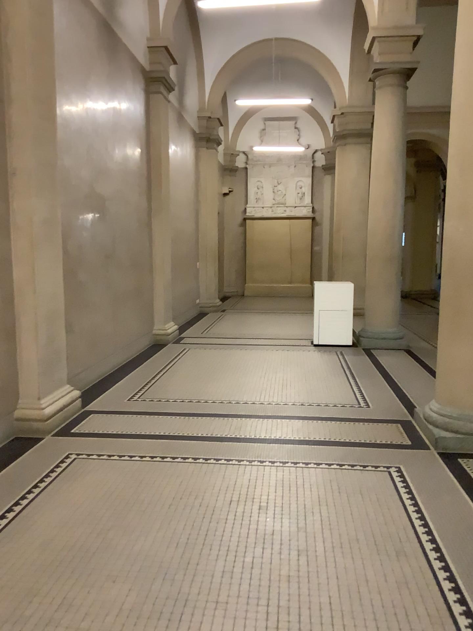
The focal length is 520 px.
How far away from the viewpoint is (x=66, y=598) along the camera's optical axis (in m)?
2.27

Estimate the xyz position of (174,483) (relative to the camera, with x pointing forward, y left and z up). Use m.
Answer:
(3.38, 0.41, -1.10)

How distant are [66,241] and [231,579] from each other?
3.40m

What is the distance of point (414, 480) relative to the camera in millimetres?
3389

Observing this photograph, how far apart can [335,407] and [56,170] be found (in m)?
3.27

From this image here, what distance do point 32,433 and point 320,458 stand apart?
2326 millimetres

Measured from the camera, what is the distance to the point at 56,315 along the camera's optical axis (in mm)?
4629

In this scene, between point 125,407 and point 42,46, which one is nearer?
point 42,46

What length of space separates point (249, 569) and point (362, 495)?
3.36ft

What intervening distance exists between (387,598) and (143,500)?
151 cm

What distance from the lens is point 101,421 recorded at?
455 centimetres

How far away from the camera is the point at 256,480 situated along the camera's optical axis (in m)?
3.42

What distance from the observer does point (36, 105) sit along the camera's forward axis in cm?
425

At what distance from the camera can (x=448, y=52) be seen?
4062 millimetres

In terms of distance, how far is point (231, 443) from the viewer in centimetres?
405

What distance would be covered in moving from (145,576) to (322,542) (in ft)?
2.99

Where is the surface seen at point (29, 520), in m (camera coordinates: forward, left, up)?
(2.92, 1.16, -1.16)

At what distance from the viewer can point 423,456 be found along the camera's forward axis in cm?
379

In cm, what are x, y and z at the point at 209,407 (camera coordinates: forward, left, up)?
(490, 26, -87)
